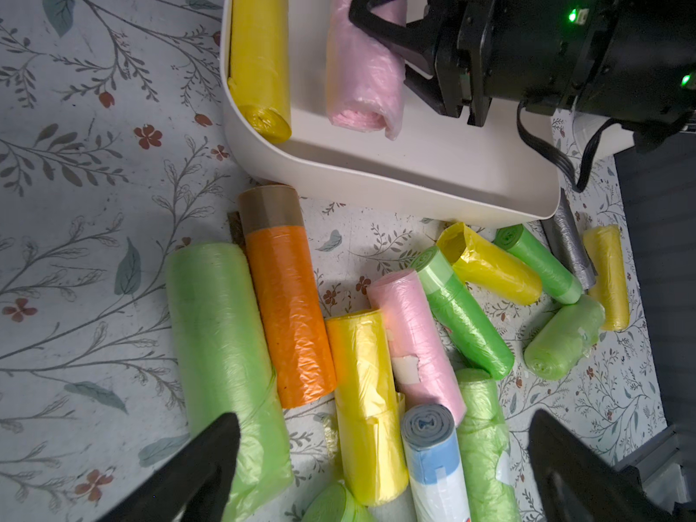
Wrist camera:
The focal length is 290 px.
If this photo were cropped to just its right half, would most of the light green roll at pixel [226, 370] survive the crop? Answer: No.
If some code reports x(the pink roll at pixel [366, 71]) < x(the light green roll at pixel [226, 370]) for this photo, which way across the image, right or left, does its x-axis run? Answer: Left.
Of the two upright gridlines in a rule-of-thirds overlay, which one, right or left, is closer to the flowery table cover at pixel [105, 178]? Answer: Left.
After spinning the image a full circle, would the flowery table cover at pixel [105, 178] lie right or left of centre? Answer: Left.
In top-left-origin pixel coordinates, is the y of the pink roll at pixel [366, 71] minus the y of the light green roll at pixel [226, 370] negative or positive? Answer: Negative.
